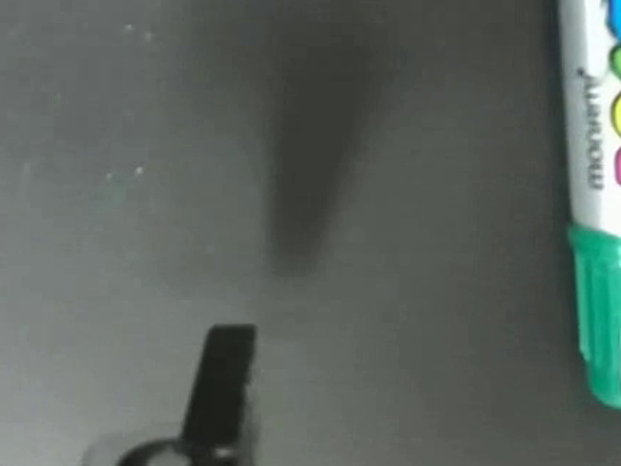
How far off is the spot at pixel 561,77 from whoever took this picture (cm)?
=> 16.6
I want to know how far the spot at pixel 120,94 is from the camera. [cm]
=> 17.1
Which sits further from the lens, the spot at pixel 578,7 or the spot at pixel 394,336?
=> spot at pixel 394,336
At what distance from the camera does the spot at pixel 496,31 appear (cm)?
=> 17.0
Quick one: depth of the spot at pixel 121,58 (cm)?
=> 16.9
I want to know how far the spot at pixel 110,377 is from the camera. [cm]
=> 18.7
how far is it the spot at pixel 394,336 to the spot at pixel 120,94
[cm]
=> 6.3
